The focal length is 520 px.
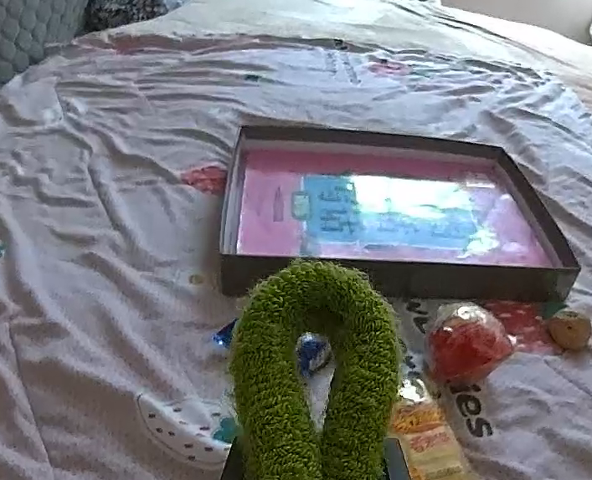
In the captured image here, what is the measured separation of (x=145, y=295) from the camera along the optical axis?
14.73 inches

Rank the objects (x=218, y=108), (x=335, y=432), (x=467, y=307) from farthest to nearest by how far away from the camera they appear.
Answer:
(x=218, y=108)
(x=467, y=307)
(x=335, y=432)

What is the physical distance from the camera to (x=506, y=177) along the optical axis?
0.56 m

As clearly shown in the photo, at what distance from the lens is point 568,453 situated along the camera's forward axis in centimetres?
27.0

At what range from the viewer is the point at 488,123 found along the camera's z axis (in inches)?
26.64

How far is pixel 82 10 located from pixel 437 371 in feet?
4.03

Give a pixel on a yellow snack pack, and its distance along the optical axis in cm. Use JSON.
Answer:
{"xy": [433, 448], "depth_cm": 24.9}

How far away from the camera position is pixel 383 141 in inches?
22.65

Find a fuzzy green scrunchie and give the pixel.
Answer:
[317, 415]

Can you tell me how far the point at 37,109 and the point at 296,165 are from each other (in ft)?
1.26

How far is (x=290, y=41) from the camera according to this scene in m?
0.94

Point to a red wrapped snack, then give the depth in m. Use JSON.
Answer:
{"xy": [467, 339], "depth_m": 0.303}

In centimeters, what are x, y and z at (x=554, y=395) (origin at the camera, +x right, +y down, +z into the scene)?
(17.8, 10.2, 31.2)

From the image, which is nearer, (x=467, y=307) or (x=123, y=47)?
(x=467, y=307)

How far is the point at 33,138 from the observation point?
585 millimetres

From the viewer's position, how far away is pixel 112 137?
0.58 meters

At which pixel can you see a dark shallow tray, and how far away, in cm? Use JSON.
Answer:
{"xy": [397, 281], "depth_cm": 39.6}

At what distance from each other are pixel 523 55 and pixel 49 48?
110.0cm

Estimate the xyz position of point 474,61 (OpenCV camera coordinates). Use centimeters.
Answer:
(35.1, -37.1, 96.1)

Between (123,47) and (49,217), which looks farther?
(123,47)

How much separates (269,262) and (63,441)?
194 mm
